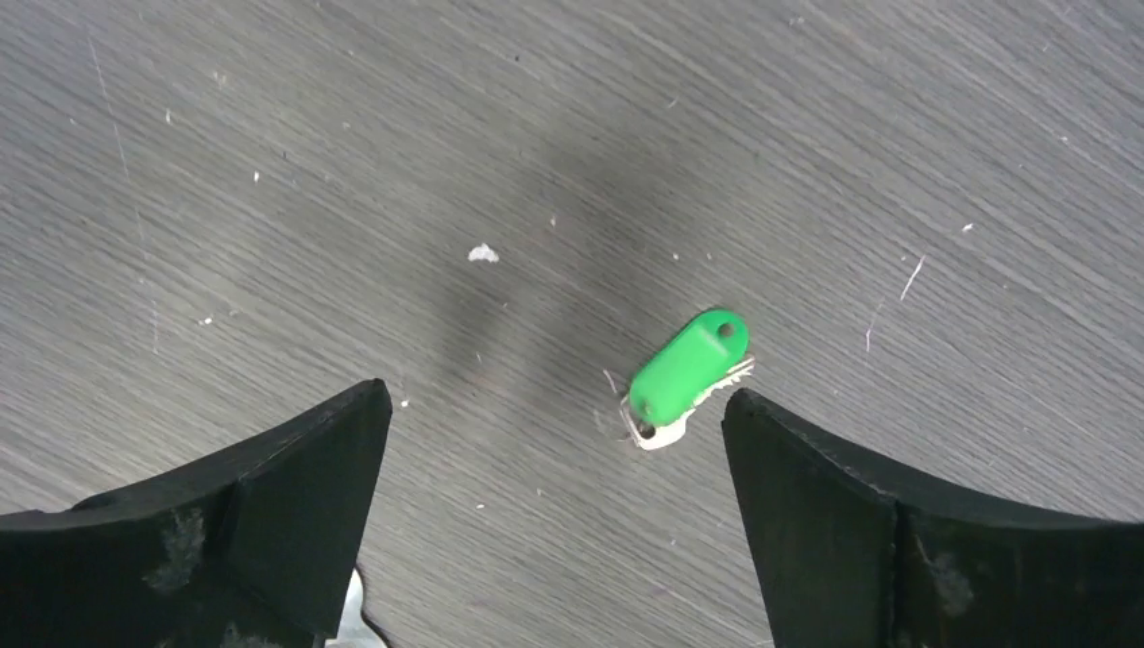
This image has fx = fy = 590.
the green-tagged key len (meters): 0.057
the green-tagged key measured width (meters): 0.024
the green-tagged key distance from viewpoint (meters): 0.211
